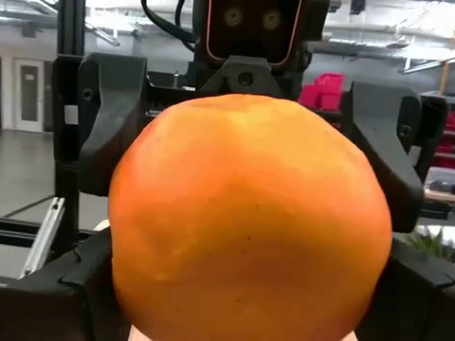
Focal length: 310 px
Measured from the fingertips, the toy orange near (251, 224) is 0.050 m away.
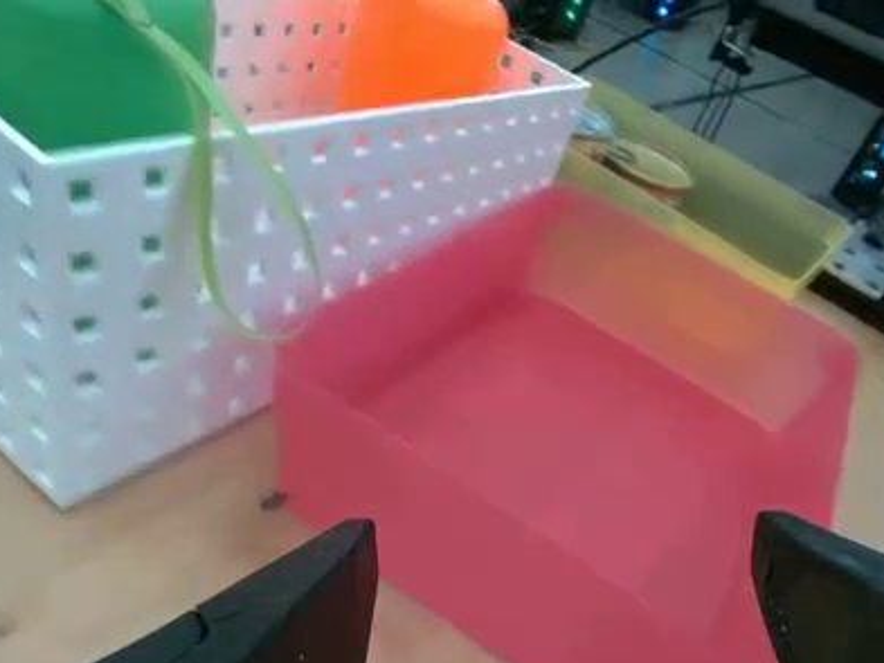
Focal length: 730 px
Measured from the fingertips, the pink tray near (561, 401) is 0.265 m away.
